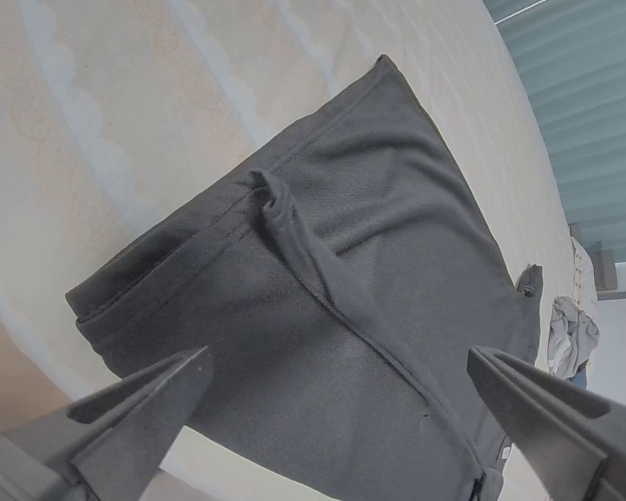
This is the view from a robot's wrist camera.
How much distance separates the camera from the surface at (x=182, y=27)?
Around 11.8 cm
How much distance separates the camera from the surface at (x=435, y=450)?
Around 21.0 cm
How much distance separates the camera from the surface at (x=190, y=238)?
Around 11.8 cm
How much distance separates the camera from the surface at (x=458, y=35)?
Around 39.6 cm
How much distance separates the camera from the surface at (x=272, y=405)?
Around 13.2 cm
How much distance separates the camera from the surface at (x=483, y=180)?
Around 34.1 cm
